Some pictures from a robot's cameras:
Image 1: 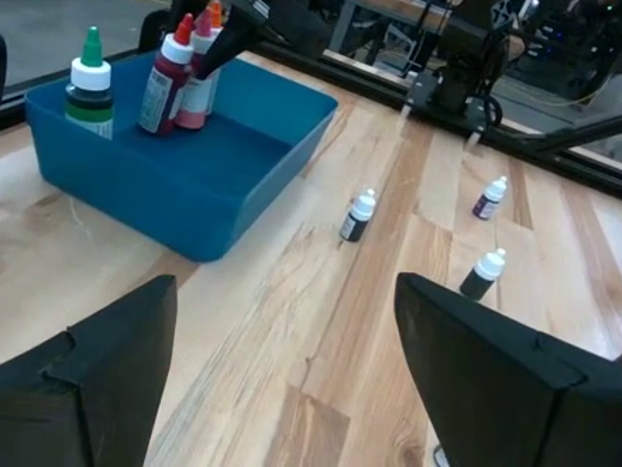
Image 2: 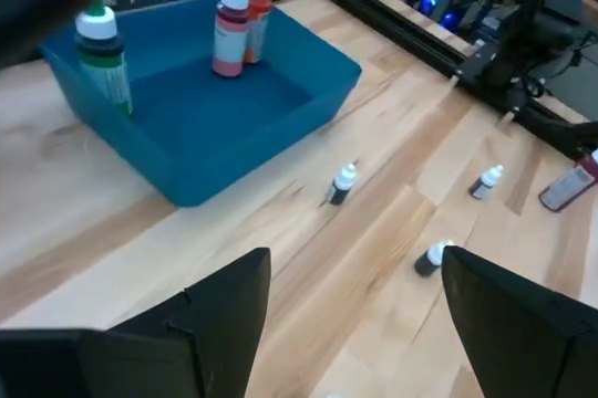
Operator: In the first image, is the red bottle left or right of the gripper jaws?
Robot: Left
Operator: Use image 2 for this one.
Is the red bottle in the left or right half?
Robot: Right
